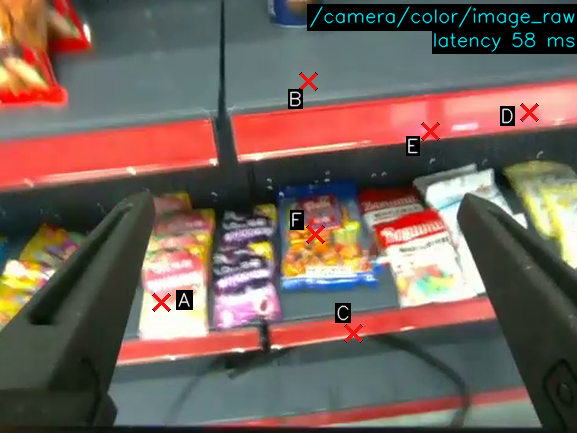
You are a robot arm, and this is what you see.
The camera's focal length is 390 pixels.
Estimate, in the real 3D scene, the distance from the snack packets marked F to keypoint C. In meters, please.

0.181 metres.

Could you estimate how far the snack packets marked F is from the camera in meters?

0.703 metres.

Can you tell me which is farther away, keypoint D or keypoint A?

Keypoint A.

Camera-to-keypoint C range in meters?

0.659 metres.

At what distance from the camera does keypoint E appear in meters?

0.358 metres.

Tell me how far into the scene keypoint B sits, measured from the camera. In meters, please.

0.366 metres.

